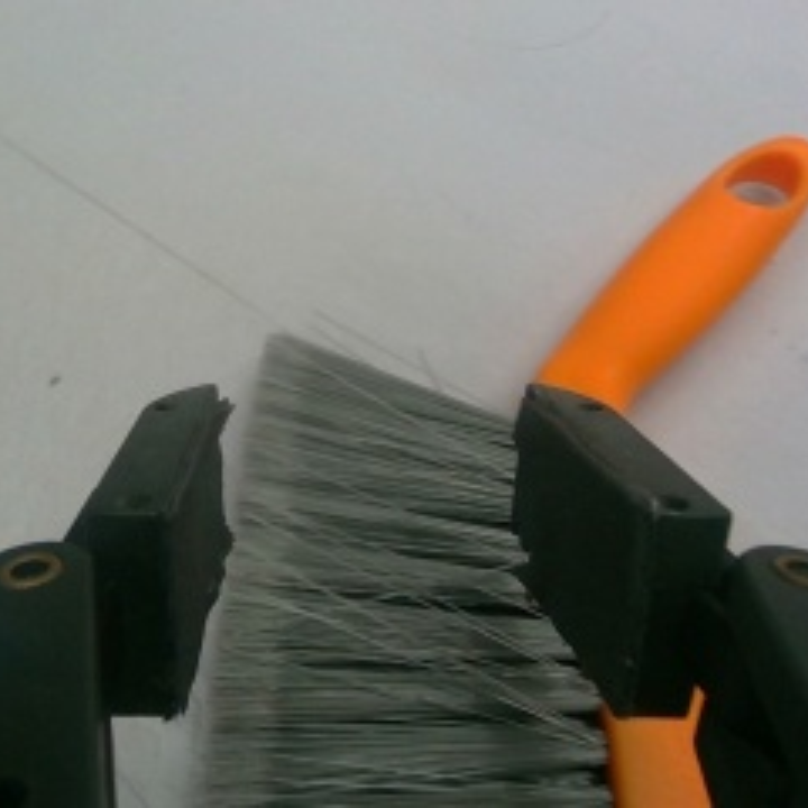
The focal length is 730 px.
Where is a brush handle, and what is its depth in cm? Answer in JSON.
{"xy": [675, 284], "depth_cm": 16.4}
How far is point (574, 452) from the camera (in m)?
0.083
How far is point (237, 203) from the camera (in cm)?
20.9
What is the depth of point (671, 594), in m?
0.070
